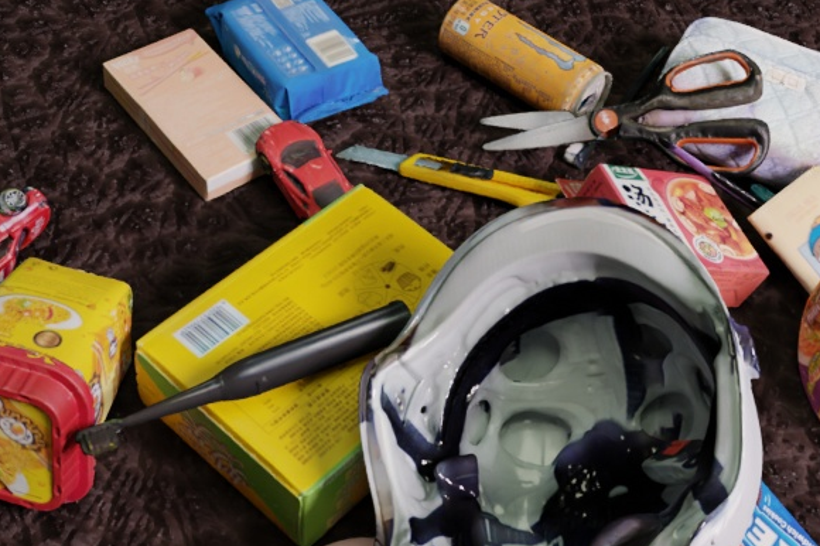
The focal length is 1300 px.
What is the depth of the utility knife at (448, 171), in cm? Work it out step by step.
Edges: (340, 151), (553, 197)
Actual size across the line of sight ~ 17.0 cm
Apparent size = sqrt((553 - 340)**2 + (197 - 151)**2) = 218 px
Distance = focal length * actual size / apparent size = 1300 * 17.0 / 218 = 101.4 cm
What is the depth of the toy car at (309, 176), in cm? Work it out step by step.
Edges: (274, 123), (327, 205)
Actual size across the line of sight ~ 7.4 cm
Apparent size = sqrt((327 - 274)**2 + (205 - 123)**2) = 98 px
Distance = focal length * actual size / apparent size = 1300 * 7.4 / 98 = 98.2 cm
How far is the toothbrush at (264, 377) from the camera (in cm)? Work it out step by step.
Edges: (77, 443), (410, 317)
Actual size across the line of sight ~ 21.4 cm
Apparent size = sqrt((410 - 77)**2 + (443 - 317)**2) = 356 px
Distance = focal length * actual size / apparent size = 1300 * 21.4 / 356 = 78.1 cm
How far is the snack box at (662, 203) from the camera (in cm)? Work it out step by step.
Edges: (598, 165), (765, 279)
Actual size across the line of sight ~ 15.1 cm
Apparent size = sqrt((765 - 598)**2 + (279 - 165)**2) = 202 px
Distance = focal length * actual size / apparent size = 1300 * 15.1 / 202 = 97.2 cm
